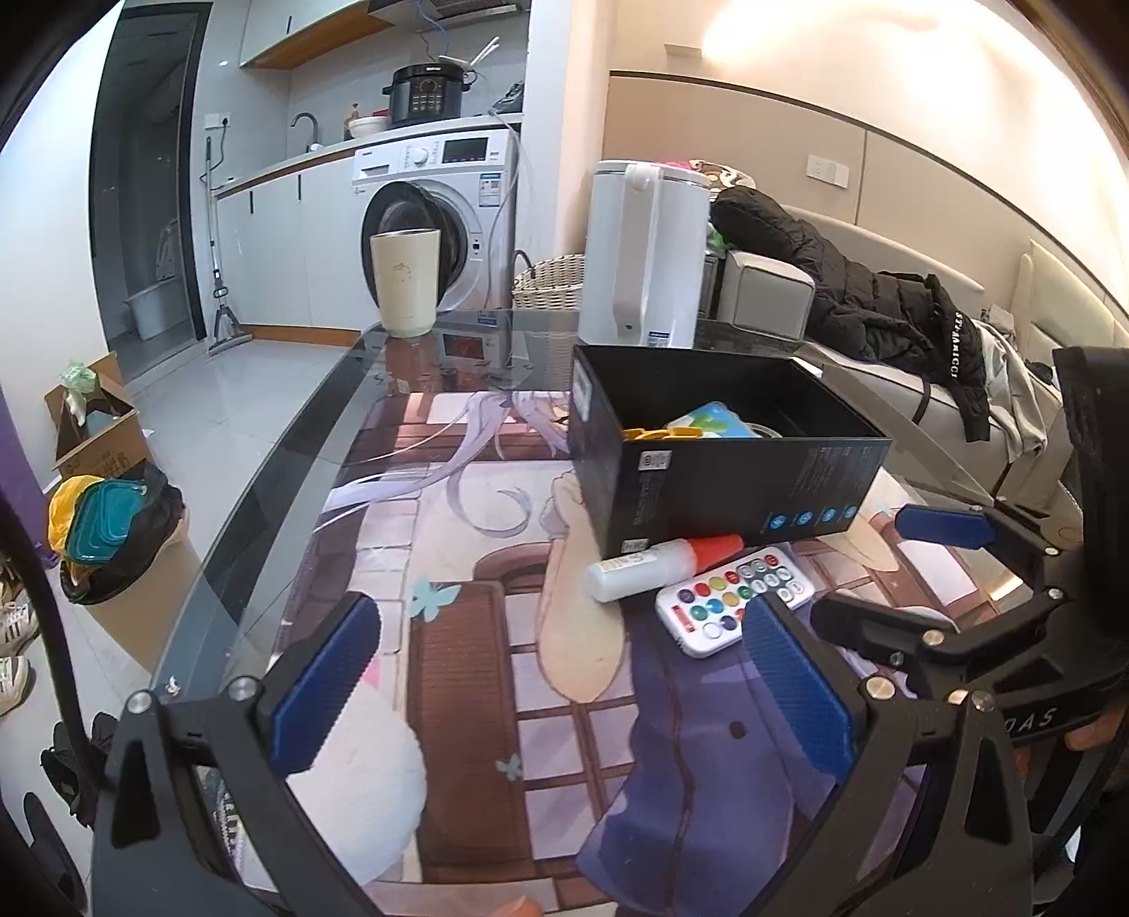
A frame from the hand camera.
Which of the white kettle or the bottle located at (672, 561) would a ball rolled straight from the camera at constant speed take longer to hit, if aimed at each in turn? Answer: the white kettle
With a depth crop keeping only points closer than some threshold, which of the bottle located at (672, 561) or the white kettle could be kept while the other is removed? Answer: the bottle
